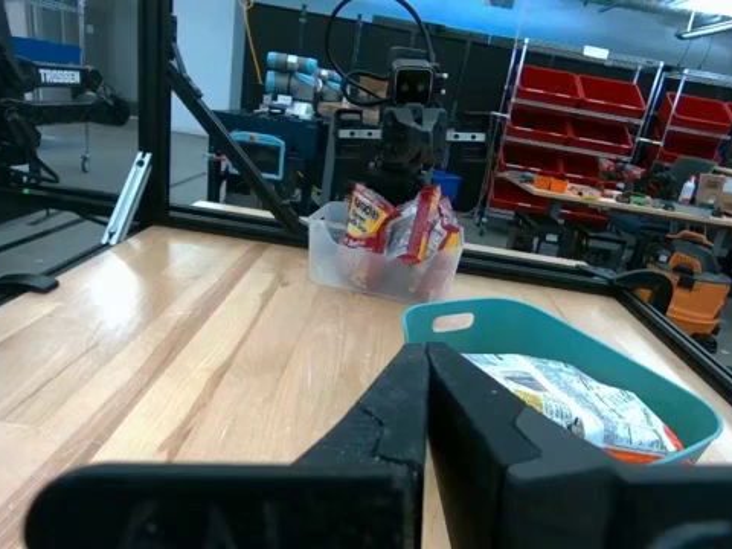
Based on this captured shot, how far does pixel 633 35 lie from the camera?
14.973ft

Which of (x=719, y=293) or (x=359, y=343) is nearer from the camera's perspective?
(x=359, y=343)

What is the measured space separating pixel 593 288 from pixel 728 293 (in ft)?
8.921

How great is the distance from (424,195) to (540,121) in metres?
4.103

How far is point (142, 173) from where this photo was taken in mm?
703

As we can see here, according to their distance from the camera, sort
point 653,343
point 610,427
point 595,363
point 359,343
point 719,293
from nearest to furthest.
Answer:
point 610,427
point 595,363
point 359,343
point 653,343
point 719,293

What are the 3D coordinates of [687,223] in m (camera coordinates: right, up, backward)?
(1.964, 0.312, -2.945)

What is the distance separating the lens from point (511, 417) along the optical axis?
0.069 meters

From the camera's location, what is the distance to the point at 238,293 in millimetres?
561

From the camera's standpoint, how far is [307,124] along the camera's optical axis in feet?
8.761

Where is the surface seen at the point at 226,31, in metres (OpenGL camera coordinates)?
(-1.346, 2.350, -4.748)

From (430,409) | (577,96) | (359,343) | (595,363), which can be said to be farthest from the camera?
(577,96)

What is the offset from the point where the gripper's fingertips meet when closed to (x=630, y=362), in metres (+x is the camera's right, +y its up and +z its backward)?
(0.181, -0.045, -0.245)

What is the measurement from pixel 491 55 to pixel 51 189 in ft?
14.525

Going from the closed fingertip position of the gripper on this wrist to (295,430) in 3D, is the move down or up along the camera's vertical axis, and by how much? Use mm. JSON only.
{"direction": "down", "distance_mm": 95}

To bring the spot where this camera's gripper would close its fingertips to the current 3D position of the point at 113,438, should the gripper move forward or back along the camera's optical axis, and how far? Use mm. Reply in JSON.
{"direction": "forward", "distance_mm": 214}

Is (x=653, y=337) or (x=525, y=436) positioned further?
(x=653, y=337)

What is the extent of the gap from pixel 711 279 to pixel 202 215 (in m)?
2.837

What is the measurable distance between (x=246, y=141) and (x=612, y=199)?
2.187m

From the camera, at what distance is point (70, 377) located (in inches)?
14.79

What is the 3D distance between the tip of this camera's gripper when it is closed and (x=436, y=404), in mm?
22

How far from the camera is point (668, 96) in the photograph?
4.267 m

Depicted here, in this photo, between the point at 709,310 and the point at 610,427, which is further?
the point at 709,310

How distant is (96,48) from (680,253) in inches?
200.43

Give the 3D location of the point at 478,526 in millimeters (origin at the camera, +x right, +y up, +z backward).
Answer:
(16, -35, -68)

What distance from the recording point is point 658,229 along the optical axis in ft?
9.714

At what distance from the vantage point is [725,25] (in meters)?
4.450
